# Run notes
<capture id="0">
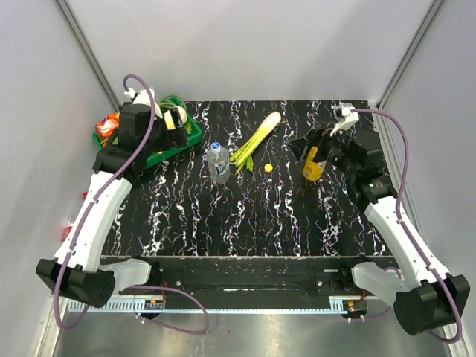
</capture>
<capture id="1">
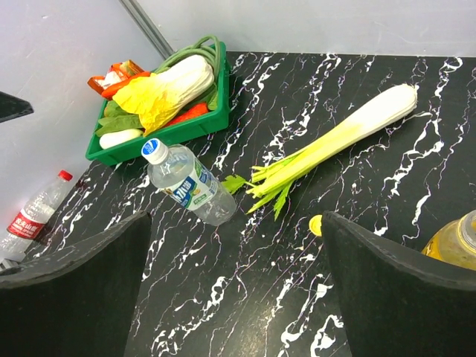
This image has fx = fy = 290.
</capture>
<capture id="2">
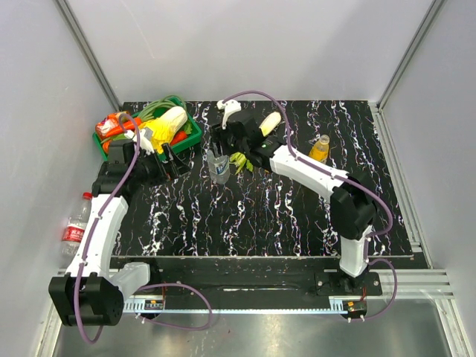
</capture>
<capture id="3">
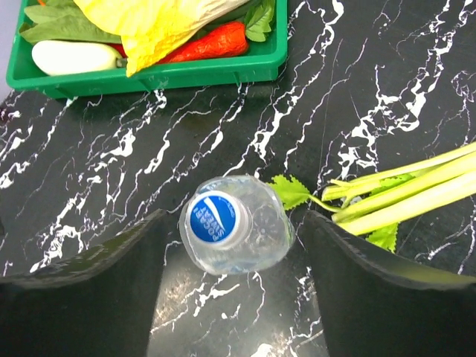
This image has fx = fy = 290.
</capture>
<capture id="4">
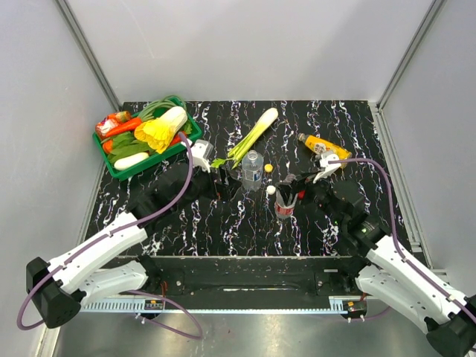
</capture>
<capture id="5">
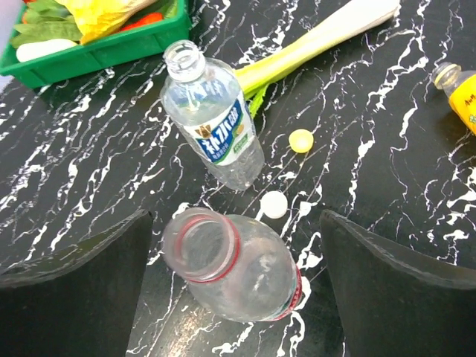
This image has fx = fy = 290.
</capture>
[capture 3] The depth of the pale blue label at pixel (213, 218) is 14.9 cm.
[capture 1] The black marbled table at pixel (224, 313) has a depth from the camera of 43.6 cm.
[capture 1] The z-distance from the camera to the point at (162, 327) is 46.6 cm.
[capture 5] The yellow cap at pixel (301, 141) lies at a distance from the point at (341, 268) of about 27.5 cm.
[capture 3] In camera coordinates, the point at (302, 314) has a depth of 31.4 cm.
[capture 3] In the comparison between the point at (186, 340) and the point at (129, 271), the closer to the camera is the point at (129, 271).
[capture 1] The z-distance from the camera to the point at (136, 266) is 12.7 cm.
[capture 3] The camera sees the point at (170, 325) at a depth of 34.0 cm.
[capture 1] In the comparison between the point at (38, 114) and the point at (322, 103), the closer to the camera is the point at (322, 103).
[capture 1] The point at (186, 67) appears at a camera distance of 59.6 cm.
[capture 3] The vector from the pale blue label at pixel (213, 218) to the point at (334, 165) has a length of 22.9 cm.
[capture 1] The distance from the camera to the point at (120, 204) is 65.6 cm.
